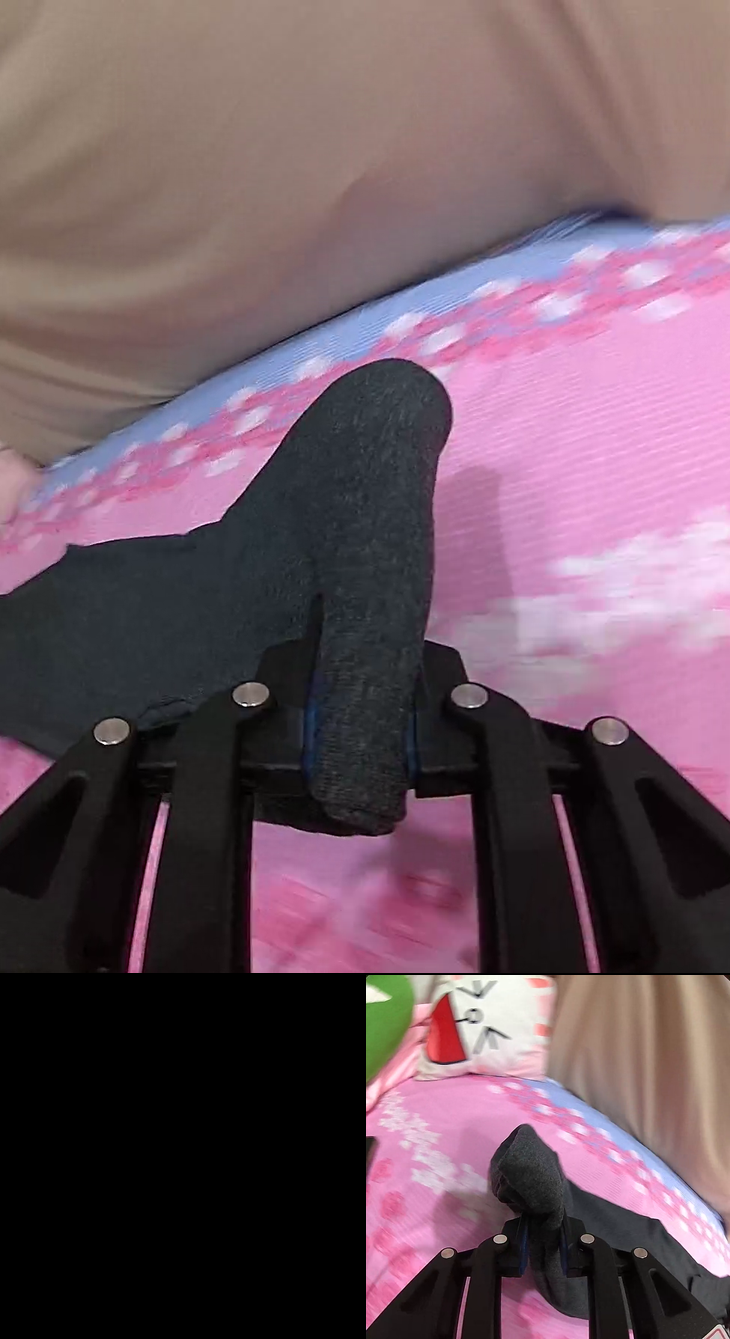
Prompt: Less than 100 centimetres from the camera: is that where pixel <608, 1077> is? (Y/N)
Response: Y

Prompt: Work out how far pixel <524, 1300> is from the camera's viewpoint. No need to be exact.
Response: Somewhere near 14 centimetres.

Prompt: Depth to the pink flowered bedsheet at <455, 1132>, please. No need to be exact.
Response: Depth: 24 centimetres.

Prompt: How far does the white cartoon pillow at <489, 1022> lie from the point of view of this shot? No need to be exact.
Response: It's 28 centimetres away.

